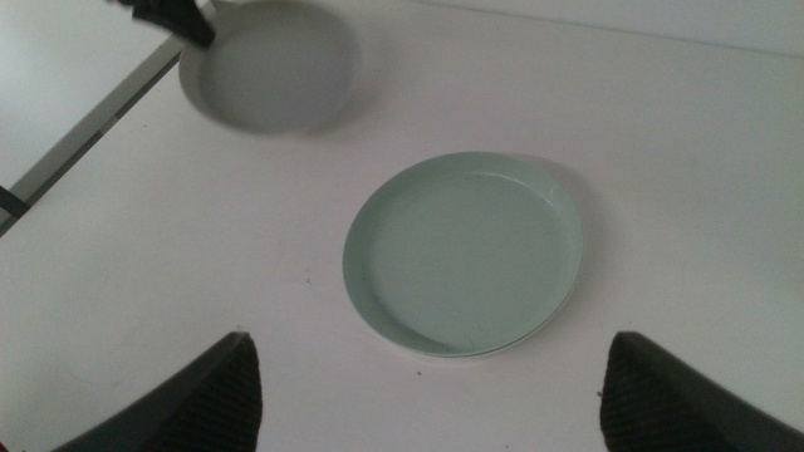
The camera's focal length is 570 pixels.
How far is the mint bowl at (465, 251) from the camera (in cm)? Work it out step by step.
Physical size ≈ 18.3 cm
Edges: (343, 254), (582, 254)
Apparent size = 582 − 343 = 239 px
Depth = focal length × physical size / apparent size = 570 × 18.3 / 239 = 43.6 cm
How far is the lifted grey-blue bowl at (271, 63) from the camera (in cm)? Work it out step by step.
Physical size ≈ 18.3 cm
Edges: (179, 67), (359, 67)
Apparent size = 359 − 179 = 180 px
Depth = focal length × physical size / apparent size = 570 × 18.3 / 180 = 58.0 cm
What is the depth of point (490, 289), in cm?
42.6
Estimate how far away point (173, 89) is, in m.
0.70
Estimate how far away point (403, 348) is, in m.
0.40
